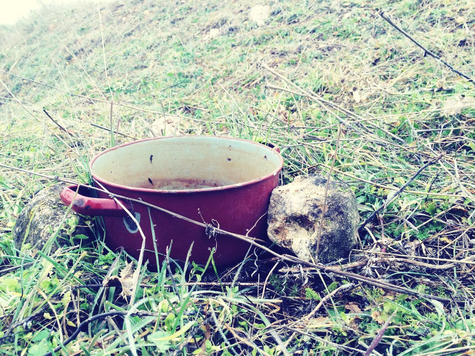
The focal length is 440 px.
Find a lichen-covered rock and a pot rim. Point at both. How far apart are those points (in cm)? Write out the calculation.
Lichen-covered rock: at (307, 218), depth ~ 55.0 cm
Pot rim: at (186, 190), depth ~ 49.4 cm
Offset in the image plane ~ 15.1 cm
Depth offset = 55.0 - 49.4 = 5.6 cm
Total distance = sqrt(offset in the image plane**2 + depth offset**2) = sqrt(15.1**2 + 5.6**2) = 16.1 cm
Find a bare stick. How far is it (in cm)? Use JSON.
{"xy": [325, 196], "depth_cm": 49.3}
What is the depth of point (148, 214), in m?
0.52
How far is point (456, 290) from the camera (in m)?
0.50
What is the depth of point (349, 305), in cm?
49.7
